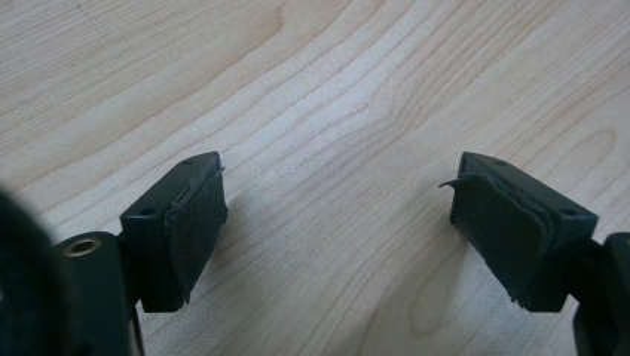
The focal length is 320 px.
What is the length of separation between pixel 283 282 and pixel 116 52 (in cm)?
12.0

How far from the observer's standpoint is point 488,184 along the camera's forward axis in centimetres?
7.6

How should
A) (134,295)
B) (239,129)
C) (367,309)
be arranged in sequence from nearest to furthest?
1. (134,295)
2. (367,309)
3. (239,129)

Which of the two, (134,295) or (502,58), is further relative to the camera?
(502,58)

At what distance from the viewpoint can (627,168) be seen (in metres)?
0.112

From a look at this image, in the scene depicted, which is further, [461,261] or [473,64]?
[473,64]

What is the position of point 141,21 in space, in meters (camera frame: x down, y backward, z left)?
(-0.071, -0.145, 0.078)

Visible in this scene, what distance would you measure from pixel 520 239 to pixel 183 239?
0.230ft

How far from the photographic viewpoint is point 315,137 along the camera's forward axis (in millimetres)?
118

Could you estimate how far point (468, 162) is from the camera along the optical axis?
0.085 meters

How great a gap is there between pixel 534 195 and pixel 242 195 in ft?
0.265

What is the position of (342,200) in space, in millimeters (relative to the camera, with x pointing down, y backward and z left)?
(7, -106, -9)

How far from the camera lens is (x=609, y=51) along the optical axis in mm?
137

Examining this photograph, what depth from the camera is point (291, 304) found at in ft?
0.303

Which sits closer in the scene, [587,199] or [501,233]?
[501,233]

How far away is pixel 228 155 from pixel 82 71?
7.6 cm

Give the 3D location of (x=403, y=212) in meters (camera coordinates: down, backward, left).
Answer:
(0.011, -0.105, -0.029)

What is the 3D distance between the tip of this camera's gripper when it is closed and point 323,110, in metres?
0.031

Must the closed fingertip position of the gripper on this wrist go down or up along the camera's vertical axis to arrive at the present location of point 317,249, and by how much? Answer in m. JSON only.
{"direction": "down", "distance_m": 0.020}

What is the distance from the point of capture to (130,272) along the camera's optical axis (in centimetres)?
6.2

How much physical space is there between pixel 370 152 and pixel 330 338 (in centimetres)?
6.2

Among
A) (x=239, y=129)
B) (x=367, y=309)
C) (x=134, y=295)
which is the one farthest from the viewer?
(x=239, y=129)

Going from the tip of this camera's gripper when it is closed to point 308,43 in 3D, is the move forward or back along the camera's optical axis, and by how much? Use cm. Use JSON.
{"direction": "forward", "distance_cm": 2.7}

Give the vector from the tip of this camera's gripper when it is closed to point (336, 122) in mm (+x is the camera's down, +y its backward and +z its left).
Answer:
(-23, -9, 2)

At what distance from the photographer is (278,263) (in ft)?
0.320

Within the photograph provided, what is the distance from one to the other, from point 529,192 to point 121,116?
0.133m

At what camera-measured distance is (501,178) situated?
74mm
